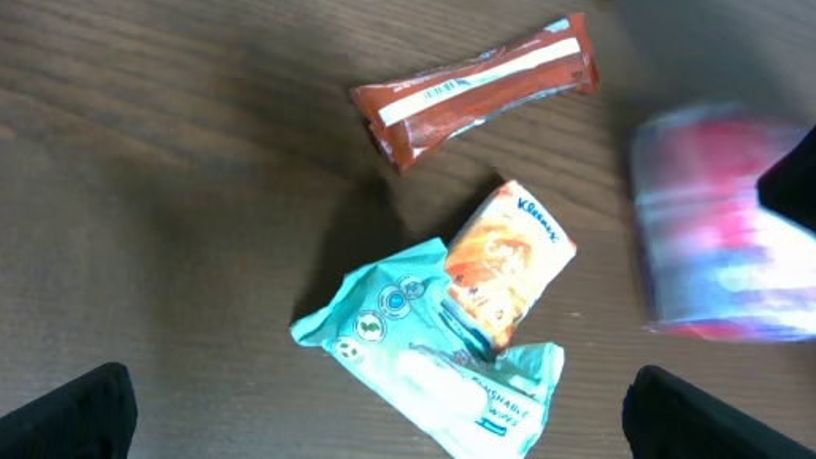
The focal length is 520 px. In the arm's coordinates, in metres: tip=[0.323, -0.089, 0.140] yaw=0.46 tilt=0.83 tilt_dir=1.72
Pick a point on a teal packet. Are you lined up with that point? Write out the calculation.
Teal packet: pixel (473, 401)
Spot straight below the gripper: (264, 388)
Gap right in the picture ≈ 0.080 m
Gap up in the picture ≈ -0.004 m
Picture right, in the arm's axes = (cos(yaw), sin(yaw)) = (cos(0.46), sin(0.46)) = (0.896, 0.444)
Picture up, in the arm's axes = (-sin(yaw), cos(yaw)) = (-0.444, 0.896)
Move = gap right × picture right + gap up × picture up = 0.080 × (0.896, 0.444) + (-0.004) × (-0.444, 0.896) = (0.073, 0.032) m
New position = tip + move = (0.323, -0.089) + (0.073, 0.032) = (0.396, -0.057) m
Length of the move = √(0.073² + 0.032²) = 0.080 m
Lined up (within 0.02 m)? 0.080 ≥ 0.02, so no
